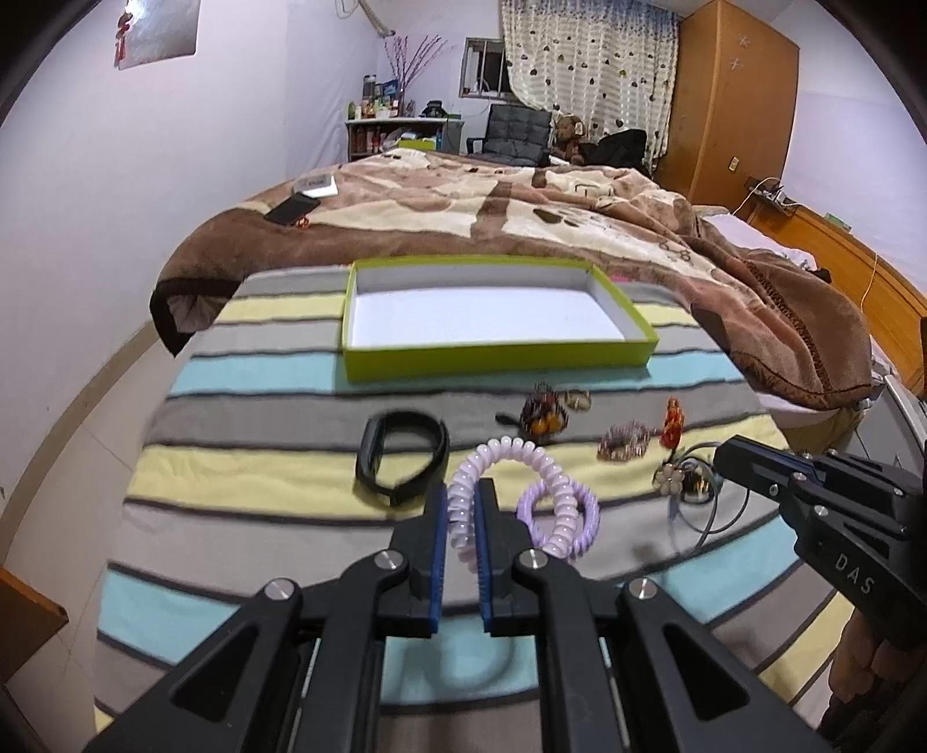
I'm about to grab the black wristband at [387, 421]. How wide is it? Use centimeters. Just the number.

5.2

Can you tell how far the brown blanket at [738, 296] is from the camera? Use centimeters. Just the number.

68.1

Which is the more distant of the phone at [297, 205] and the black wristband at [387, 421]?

phone

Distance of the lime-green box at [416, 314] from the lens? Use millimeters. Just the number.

330

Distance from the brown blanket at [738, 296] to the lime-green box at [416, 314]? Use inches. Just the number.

33.8

